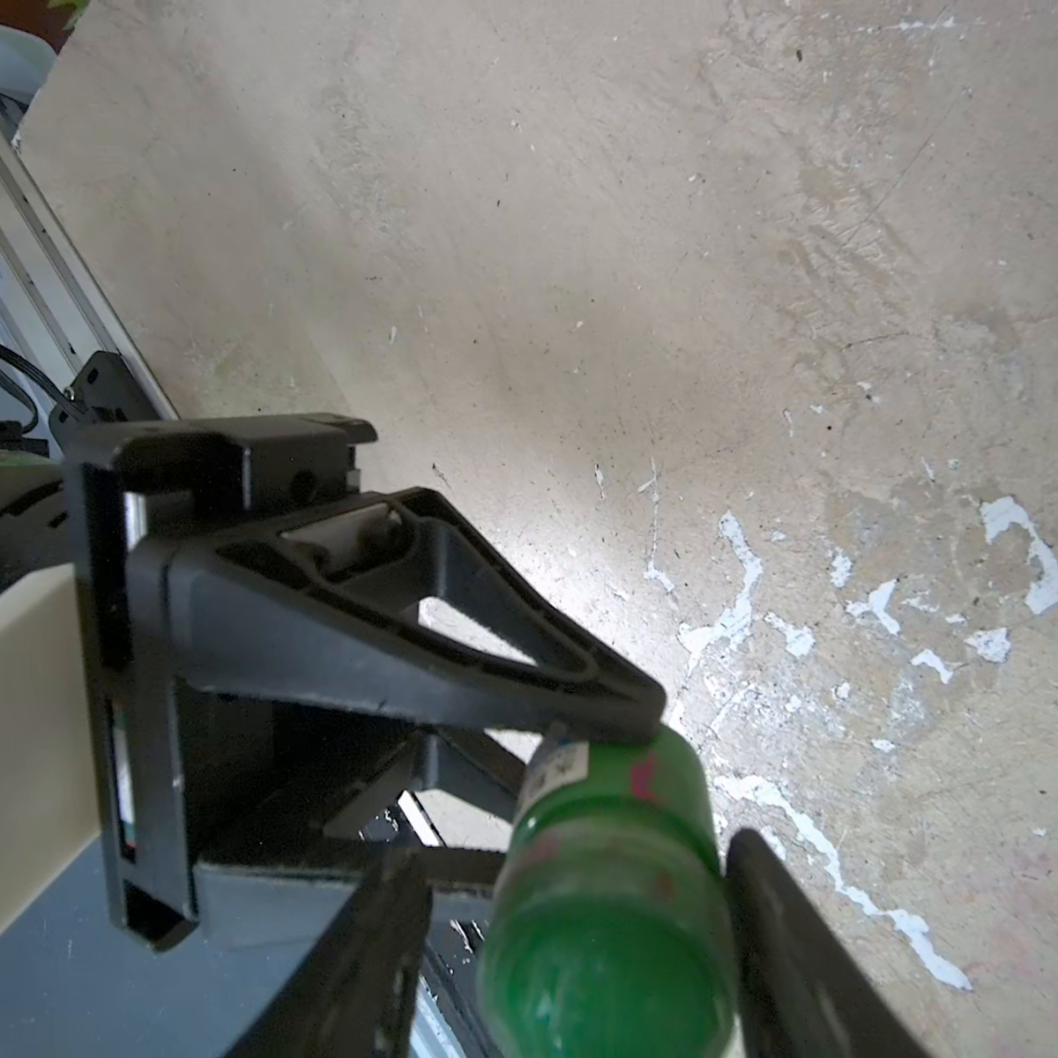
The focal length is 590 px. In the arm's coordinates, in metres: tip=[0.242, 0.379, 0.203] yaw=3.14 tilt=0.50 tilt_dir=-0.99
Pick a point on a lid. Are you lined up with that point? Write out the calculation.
Lid: at (608, 962)
Going straight down, the gripper lands at: (575, 867)
Offset right in the image: about 0.010 m
Offset up in the image: about 0.002 m
Image right, in the arm's axes = (cos(yaw), sin(yaw)) = (cos(3.14), sin(3.14)) = (-1.000, 0.002)
Image up, in the arm's axes = (-sin(yaw), cos(yaw)) = (-0.002, -1.000)
Move = offset right * image right + offset up * image up = 0.010 * (-1.000, 0.002) + 0.002 * (-0.002, -1.000) = (-0.010, -0.002) m
Goal = tip + move = (0.242, 0.379) + (-0.010, -0.002) = (0.232, 0.377) m
Length of the move = sqrt((-0.010)^2 + (-0.002)^2) = 0.010 m
Lined up (within 0.02 m)? 0.010 < 0.02, so yes
